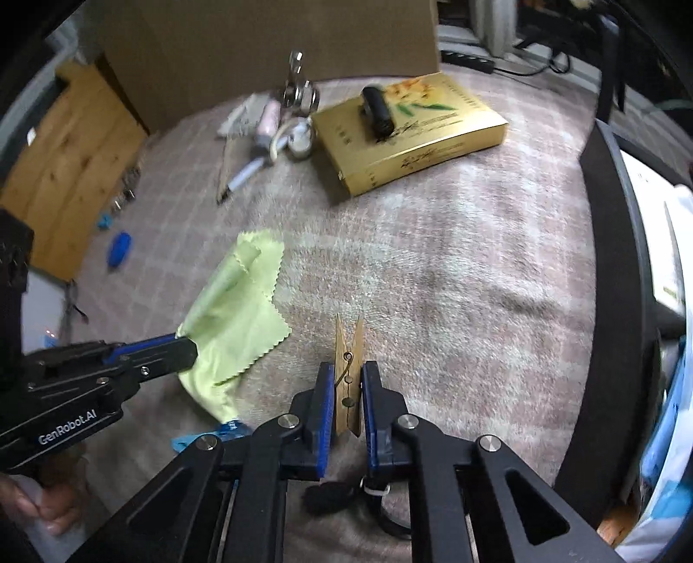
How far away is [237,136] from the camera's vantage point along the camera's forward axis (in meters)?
0.24

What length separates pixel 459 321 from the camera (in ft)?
0.43

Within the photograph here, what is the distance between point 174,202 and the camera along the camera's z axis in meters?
0.24

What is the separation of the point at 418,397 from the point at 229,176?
9.55 inches

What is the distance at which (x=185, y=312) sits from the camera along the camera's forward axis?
0.619 feet

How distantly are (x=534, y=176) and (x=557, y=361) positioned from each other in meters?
0.13

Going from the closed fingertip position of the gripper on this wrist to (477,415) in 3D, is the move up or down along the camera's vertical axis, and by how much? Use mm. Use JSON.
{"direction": "down", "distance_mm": 23}

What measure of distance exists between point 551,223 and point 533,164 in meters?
0.05

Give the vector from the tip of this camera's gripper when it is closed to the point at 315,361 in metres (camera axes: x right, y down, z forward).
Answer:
(-0.019, -0.001, 0.019)

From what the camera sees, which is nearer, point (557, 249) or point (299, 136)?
point (557, 249)

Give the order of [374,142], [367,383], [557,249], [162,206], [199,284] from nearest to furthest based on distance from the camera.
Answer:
[367,383] → [557,249] → [374,142] → [199,284] → [162,206]

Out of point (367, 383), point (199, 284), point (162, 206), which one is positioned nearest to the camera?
point (367, 383)

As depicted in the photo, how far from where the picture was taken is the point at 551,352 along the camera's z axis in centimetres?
11.3

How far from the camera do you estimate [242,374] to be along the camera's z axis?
15.9cm

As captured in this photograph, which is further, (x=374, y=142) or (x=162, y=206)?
(x=162, y=206)

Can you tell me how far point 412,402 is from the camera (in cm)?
12.8

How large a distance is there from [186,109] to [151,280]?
32.6 centimetres

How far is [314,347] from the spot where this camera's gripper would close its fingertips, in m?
0.03

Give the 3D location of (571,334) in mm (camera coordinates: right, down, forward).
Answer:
(127, 20, 111)

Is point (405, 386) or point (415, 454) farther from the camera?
point (405, 386)

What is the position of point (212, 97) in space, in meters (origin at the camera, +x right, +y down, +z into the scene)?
(-0.204, -0.306, 0.280)

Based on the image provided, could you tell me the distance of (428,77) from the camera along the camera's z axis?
16.4 cm

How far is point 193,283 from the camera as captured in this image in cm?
19.4

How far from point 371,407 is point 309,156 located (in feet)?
0.64

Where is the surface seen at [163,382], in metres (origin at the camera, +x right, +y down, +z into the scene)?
(-0.155, 0.070, 0.178)

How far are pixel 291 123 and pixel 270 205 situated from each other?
3.44 inches

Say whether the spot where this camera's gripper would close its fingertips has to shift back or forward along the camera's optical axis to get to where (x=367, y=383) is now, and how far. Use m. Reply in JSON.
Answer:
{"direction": "back", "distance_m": 0.029}
